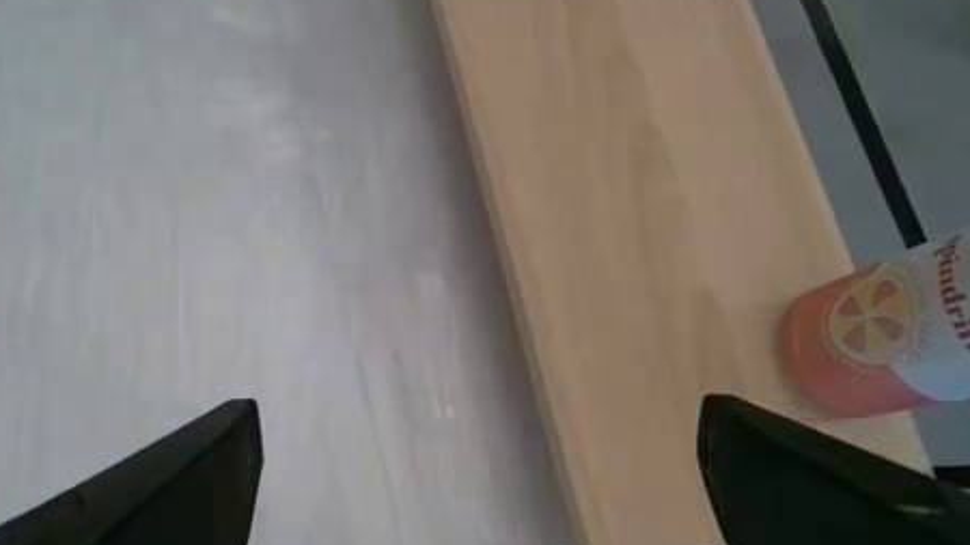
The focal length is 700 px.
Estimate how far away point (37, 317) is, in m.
0.30
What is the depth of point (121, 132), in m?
0.34
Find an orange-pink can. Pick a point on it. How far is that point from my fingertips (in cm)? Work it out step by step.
Where the fingertips would meet: at (483, 439), depth ≈ 10.9 cm
Orange-pink can: at (960, 324), depth ≈ 25.1 cm
Forward = object depth − fingertip depth = 25.1 − 10.9 = 14.2 cm
Right of the fingertips ≈ 18.7 cm
Down from the fingertips ≈ -1.7 cm
Total distance = √(forward² + right² + down²) = √(14.2² + 18.7² + (-1.7)²) = 23.5 cm
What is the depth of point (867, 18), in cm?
166.0
